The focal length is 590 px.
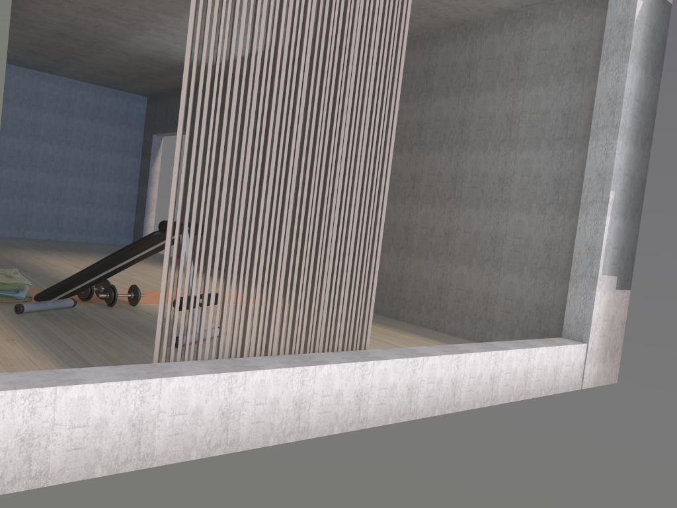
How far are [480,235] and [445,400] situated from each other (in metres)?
2.29

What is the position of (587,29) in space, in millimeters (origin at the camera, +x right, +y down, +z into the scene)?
(1856, -1673, 4371)

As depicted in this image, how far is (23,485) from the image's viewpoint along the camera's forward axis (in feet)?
5.73

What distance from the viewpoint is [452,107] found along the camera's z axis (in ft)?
17.4

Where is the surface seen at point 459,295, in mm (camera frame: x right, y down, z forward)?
(1056, 362, 5130)

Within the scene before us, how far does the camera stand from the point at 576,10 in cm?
445

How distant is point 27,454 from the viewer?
174 cm

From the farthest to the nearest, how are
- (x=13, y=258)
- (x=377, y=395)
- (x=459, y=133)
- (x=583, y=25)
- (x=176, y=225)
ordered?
(x=13, y=258) → (x=459, y=133) → (x=583, y=25) → (x=377, y=395) → (x=176, y=225)

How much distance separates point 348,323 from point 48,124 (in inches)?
353

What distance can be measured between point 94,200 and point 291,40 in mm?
9059

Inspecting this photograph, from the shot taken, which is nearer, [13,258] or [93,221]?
[13,258]

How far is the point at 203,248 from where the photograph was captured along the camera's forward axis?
226 cm

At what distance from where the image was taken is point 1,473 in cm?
170

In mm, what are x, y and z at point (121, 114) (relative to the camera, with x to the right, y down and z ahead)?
(-3920, -2512, 10583)

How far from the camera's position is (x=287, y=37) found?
239cm

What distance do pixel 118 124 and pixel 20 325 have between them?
7.76m

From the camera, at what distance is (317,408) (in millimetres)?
2448

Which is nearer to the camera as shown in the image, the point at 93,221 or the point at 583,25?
the point at 583,25

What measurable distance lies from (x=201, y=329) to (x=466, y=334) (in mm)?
3223

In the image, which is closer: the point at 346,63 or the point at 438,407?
the point at 346,63

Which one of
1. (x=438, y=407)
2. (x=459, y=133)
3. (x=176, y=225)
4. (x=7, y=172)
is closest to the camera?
(x=176, y=225)

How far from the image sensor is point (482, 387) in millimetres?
3189

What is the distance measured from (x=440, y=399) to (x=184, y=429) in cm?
140
